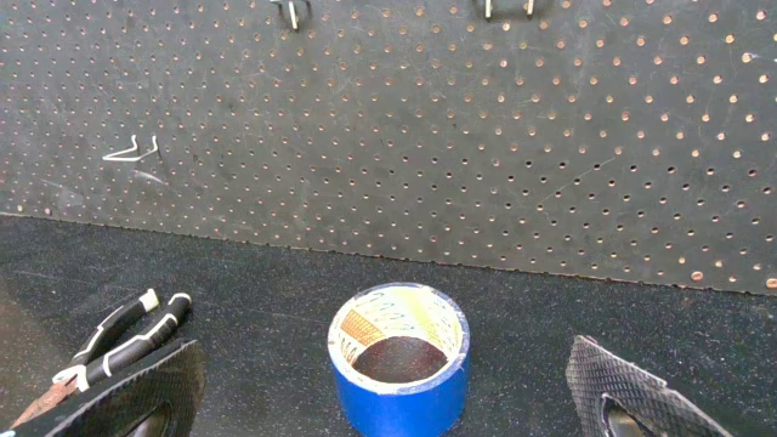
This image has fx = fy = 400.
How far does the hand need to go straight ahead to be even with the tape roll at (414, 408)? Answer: 2.8 in
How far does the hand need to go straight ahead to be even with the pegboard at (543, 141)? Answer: 9.4 in
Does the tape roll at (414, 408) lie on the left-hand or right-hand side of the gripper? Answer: right
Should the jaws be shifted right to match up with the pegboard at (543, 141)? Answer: yes
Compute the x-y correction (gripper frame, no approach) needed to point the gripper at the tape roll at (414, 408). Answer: 0.5 in to the right, 4.8 in down
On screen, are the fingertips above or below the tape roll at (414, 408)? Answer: above
